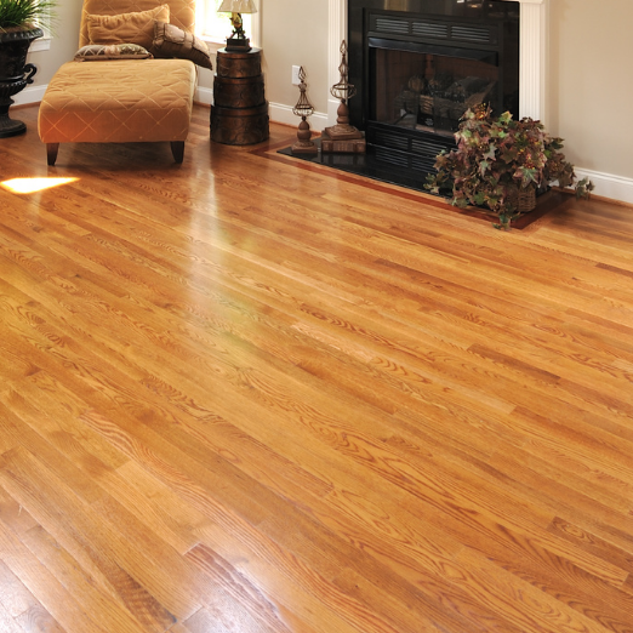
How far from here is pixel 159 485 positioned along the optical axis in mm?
2406

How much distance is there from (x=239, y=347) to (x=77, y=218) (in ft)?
5.50

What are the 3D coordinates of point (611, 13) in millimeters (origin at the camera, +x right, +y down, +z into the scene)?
(1518, -1561, 4528)

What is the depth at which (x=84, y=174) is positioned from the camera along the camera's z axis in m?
5.19

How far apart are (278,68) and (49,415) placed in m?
4.23

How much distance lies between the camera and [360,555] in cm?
219

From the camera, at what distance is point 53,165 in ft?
17.5

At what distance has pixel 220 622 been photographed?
196 centimetres

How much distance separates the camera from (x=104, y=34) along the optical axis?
6.18m

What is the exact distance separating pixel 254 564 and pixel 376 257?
83.0 inches

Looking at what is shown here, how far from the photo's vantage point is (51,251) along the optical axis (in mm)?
3985

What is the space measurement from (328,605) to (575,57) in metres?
3.63

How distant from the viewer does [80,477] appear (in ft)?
7.96

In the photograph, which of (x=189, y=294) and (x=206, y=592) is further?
(x=189, y=294)

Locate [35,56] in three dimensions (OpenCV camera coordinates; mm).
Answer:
(-2261, -2088, 6885)

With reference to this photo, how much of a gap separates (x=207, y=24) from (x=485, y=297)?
4.21m

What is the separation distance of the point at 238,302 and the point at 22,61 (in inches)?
139

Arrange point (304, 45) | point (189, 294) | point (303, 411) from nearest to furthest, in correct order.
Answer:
point (303, 411) < point (189, 294) < point (304, 45)

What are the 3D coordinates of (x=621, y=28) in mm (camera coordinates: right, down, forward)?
(1560, -1479, 4517)

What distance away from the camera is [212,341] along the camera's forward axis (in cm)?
320

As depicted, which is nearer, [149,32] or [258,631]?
[258,631]

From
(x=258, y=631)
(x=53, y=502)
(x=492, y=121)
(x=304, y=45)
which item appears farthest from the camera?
(x=304, y=45)

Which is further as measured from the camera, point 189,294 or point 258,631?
point 189,294
